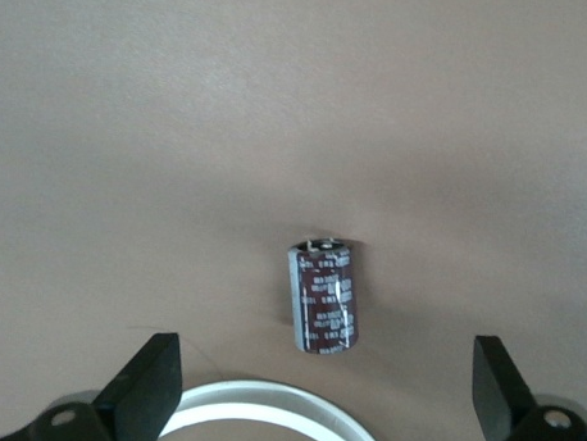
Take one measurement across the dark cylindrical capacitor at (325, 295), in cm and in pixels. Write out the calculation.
Physical size ≈ 2.7 cm
Edges: (293, 298), (353, 294)
Size in the image = √((353 − 293)² + (298 − 294)²) = 60 px
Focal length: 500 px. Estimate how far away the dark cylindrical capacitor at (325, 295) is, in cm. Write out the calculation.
Distance = focal length × physical size / size in the image = 500 × 2.7 / 60 = 22.5 cm
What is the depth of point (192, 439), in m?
0.257
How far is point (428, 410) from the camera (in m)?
0.251
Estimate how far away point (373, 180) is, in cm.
24.0
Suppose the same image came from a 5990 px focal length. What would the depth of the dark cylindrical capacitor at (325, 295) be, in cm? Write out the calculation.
Distance = focal length × physical size / size in the image = 5990 × 2.7 / 60 = 269.6 cm
